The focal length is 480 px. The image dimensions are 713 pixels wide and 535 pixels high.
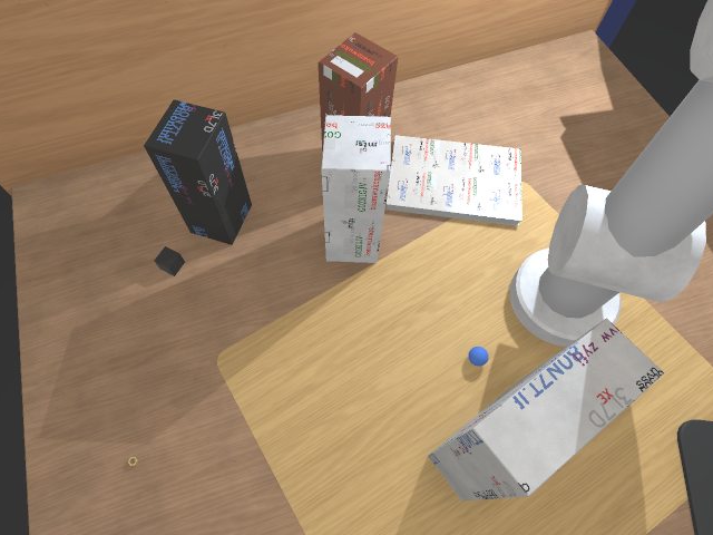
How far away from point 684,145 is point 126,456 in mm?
650

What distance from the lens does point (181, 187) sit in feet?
1.957

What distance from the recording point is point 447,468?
53.6 centimetres

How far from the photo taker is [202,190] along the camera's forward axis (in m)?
0.585

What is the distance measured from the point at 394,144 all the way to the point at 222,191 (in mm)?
303

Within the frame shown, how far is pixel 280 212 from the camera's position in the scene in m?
0.733

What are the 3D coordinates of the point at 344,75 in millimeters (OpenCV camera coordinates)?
(-15, -230, 576)

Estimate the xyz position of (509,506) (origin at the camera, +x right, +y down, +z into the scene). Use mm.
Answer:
(174, 273, 563)

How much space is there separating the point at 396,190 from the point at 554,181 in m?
0.251

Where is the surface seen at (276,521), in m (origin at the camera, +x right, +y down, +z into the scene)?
(-0.092, 0.290, 0.546)

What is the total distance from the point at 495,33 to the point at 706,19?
0.544 meters

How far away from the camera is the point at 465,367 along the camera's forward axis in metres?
0.634

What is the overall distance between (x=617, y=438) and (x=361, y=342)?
32.8 centimetres

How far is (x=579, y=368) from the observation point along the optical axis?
0.413m

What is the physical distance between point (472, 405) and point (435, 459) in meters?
0.090

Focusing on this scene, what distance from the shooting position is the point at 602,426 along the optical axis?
39.2cm

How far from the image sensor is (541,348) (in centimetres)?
65.0

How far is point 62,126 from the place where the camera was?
68.2 cm
